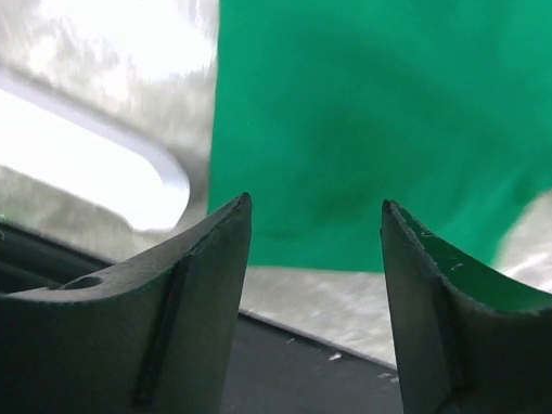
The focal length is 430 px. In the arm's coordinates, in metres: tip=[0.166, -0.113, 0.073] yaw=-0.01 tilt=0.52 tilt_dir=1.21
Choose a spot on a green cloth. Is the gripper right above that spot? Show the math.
Green cloth: pixel (448, 55)
Going straight down, the gripper lands at: (296, 142)
Offset right in the picture ≈ 0.072 m
Offset up in the picture ≈ 0.042 m
Picture right, in the arm's axes = (cos(yaw), sin(yaw)) = (cos(-0.01), sin(-0.01)) = (1.000, -0.010)
Picture up, in the arm's axes = (-sin(yaw), cos(yaw)) = (0.010, 1.000)
Move = offset right * picture right + offset up * picture up = 0.072 * (1.000, -0.010) + 0.042 * (0.010, 1.000) = (0.072, 0.041) m
Target = tip + move = (0.166, -0.113) + (0.072, 0.041) = (0.238, -0.072) m
Distance to move = sqrt(0.072^2 + 0.041^2) = 0.083 m
Lined up (within 0.02 m)? 0.083 >= 0.02, so no
